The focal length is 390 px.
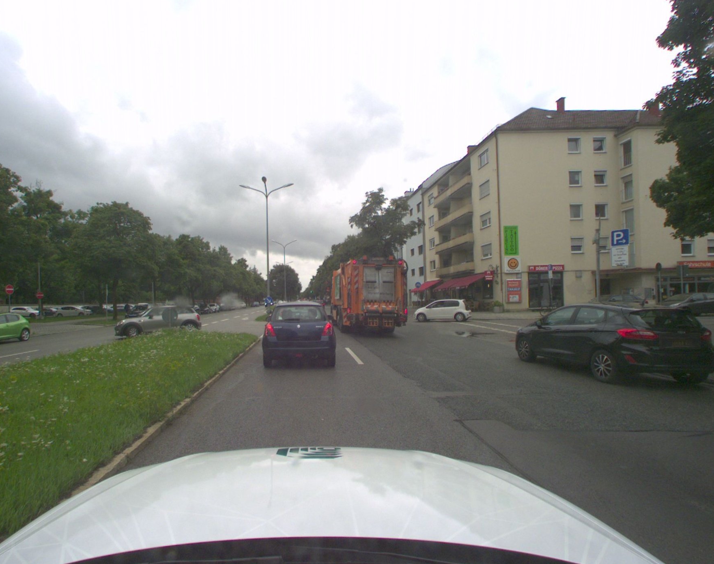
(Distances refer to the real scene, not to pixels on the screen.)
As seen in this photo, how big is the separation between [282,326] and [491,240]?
30.9 metres

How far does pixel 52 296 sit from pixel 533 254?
77148mm

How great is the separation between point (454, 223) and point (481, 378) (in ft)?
124

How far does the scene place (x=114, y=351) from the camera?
29.3ft

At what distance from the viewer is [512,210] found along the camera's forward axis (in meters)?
34.4

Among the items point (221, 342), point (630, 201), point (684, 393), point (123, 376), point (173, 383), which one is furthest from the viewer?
point (630, 201)

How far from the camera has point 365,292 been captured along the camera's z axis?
15.5 m

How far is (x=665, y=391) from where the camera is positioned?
7.13 meters

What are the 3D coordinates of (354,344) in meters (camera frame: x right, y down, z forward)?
(-0.16, 2.11, 13.52)

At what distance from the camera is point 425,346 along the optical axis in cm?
1291

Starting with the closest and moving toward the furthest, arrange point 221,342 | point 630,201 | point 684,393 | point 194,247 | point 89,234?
point 684,393 → point 221,342 → point 89,234 → point 630,201 → point 194,247

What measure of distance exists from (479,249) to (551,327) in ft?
98.5

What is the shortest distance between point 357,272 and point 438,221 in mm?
32921

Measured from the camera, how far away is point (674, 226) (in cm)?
1856

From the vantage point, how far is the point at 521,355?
10359 mm

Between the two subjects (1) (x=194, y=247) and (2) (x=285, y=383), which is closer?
(2) (x=285, y=383)

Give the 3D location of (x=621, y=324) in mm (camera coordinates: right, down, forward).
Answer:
(4580, 774, 7649)

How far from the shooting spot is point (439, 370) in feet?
28.1

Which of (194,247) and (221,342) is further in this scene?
(194,247)

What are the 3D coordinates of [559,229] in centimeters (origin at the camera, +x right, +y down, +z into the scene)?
(1614, -418, 3499)

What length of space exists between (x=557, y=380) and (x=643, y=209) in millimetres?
32789

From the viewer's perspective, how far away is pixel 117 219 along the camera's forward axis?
118 feet

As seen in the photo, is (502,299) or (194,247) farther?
(194,247)
